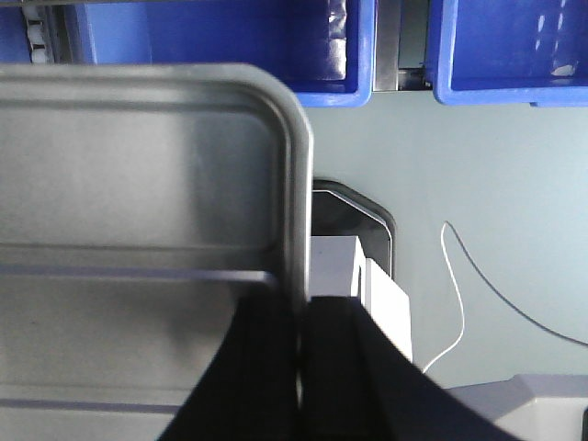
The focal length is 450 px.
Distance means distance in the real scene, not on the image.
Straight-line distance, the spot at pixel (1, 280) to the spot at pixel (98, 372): 4 cm.
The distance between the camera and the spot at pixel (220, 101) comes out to 11 cm.
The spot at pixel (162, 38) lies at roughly 75 cm from the camera.
